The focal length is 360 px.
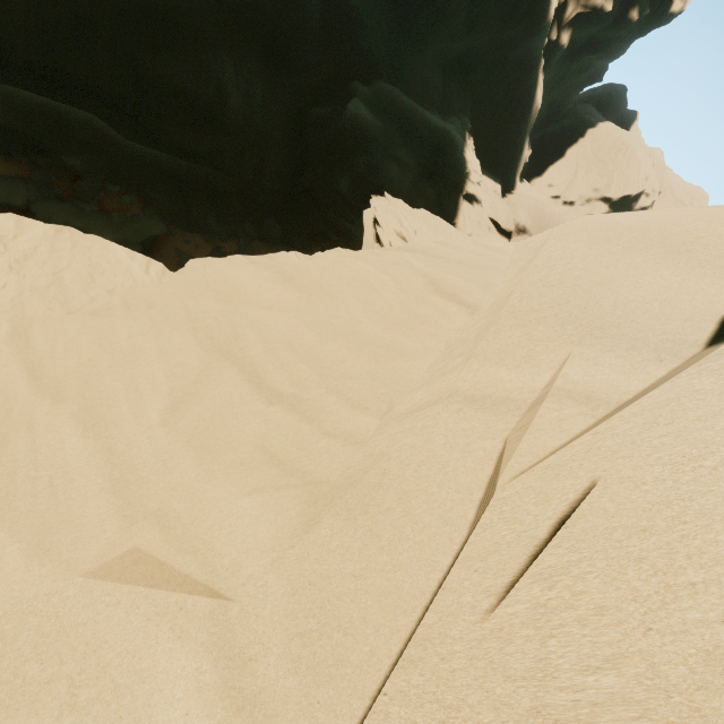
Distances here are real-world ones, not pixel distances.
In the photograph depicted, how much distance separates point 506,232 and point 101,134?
116 feet

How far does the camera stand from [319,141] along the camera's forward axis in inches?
994

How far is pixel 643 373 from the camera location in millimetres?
2020

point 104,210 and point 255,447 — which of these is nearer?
point 255,447

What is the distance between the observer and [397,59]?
86.5 feet

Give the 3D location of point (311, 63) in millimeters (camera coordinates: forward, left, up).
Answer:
(22688, 3155, 18682)

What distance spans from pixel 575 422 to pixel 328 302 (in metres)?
4.72

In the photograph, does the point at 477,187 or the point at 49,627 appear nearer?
the point at 49,627

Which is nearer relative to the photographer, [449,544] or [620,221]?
[449,544]

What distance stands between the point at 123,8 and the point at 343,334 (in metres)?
21.0

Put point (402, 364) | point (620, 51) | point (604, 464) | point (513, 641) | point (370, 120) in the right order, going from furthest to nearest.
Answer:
1. point (620, 51)
2. point (370, 120)
3. point (402, 364)
4. point (604, 464)
5. point (513, 641)

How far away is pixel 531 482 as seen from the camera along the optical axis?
62.4 inches

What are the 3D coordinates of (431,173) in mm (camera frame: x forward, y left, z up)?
(30484, -5859, 15861)

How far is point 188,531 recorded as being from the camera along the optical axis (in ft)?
9.46

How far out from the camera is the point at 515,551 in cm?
143

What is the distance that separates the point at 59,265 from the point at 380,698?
1181 centimetres

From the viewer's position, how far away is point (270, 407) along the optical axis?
169 inches

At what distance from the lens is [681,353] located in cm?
206

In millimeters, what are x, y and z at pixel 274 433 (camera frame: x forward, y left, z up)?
(3928, 951, -779)

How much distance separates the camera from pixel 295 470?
3.30 m

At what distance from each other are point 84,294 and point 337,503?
960 centimetres

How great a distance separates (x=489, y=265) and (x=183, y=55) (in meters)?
20.4

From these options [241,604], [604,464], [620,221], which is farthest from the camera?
[620,221]
